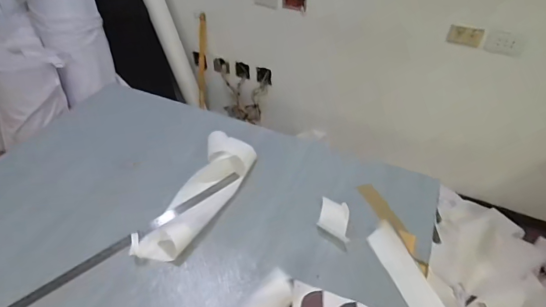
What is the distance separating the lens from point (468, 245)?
61.54 inches

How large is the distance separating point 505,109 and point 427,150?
1.389 ft

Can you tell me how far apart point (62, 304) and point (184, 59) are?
1529 millimetres

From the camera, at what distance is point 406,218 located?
0.94m

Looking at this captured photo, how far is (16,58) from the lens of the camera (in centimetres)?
144.0

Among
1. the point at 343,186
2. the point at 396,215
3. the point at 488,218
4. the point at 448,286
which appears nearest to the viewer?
the point at 396,215

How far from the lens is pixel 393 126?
78.14 inches

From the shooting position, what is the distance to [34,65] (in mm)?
1454

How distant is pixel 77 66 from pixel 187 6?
63.1 centimetres

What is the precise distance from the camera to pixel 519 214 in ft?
5.69

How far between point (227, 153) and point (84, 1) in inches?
46.30

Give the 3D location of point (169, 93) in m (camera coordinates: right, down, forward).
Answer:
(-0.613, -0.356, 2.076)

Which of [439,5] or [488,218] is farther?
[488,218]

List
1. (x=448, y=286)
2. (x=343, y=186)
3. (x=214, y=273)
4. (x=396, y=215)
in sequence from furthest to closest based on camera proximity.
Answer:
(x=448, y=286) > (x=343, y=186) > (x=396, y=215) > (x=214, y=273)

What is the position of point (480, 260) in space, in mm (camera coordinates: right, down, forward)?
(904, 466, 1532)

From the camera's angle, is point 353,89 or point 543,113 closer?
point 543,113

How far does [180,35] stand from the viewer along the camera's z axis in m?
1.97

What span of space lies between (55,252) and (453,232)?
153.3 cm

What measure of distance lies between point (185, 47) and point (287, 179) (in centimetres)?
129.8

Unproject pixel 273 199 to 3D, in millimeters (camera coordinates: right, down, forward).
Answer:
(2, 127, 973)

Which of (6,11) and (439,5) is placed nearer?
(439,5)

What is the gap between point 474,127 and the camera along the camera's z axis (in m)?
1.75

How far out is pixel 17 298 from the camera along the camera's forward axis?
2.495 feet
